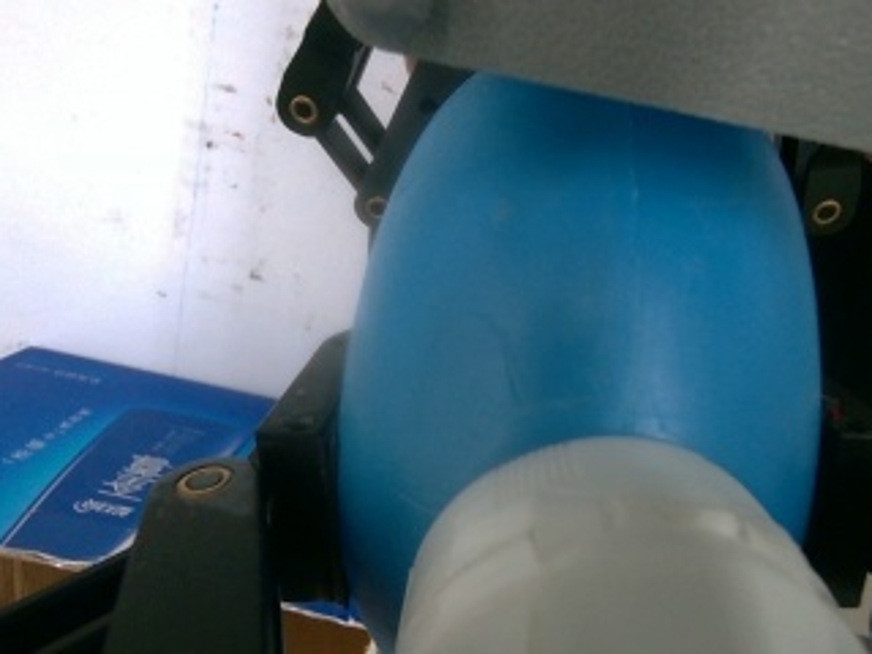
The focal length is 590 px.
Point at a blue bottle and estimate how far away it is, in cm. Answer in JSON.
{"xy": [587, 306], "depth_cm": 6.7}
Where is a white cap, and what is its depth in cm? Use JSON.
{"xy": [606, 551], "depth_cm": 5.0}
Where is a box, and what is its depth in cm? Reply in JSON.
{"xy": [47, 437], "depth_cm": 28.1}
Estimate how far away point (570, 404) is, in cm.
6.5
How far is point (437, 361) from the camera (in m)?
0.070
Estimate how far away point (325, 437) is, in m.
0.078
